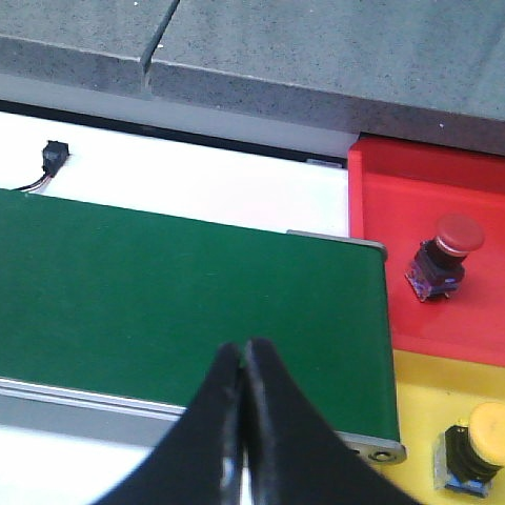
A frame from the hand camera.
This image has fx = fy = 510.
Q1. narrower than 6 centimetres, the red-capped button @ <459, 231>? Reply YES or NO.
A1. YES

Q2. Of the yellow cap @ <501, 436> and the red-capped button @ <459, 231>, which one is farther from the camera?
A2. the red-capped button

